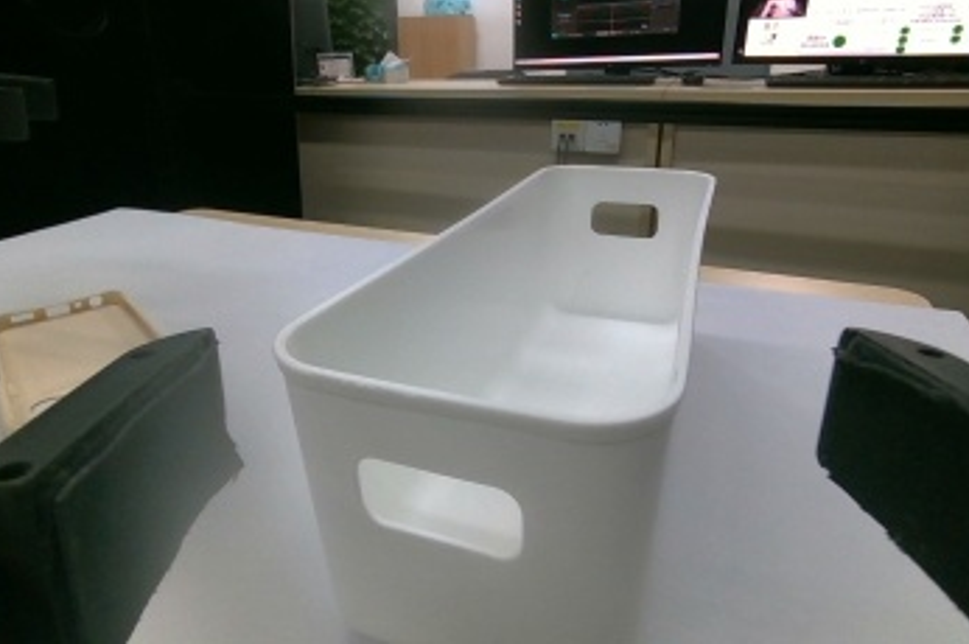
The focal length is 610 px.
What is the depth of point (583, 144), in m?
1.50
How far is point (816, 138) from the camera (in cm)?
134.0
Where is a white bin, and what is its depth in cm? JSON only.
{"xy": [485, 371], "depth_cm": 30.5}
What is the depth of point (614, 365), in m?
0.34
